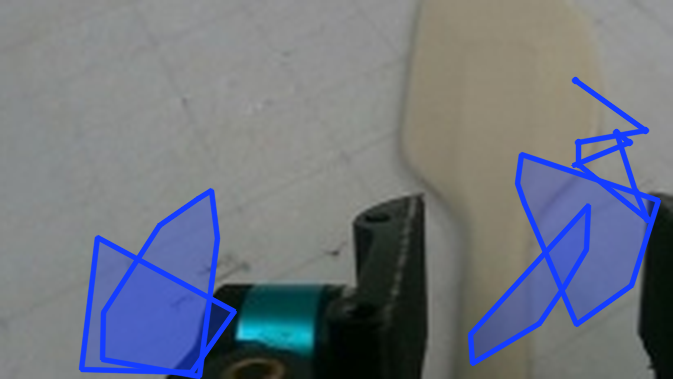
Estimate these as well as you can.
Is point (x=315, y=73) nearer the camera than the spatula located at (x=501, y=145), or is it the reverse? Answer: The spatula located at (x=501, y=145).
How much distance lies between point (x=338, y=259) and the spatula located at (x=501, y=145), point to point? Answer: Estimated: 4.1 cm.
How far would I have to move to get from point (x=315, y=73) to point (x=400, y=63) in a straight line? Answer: Just about 1.9 cm.
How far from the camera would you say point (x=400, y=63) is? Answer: 16.4 cm, roughly.
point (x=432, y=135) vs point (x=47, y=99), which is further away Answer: My answer is point (x=47, y=99).
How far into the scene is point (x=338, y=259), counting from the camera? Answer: Depth: 13.5 cm.
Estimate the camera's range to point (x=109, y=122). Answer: Its depth is about 16.9 cm.
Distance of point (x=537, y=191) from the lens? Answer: Maybe 13.5 cm.
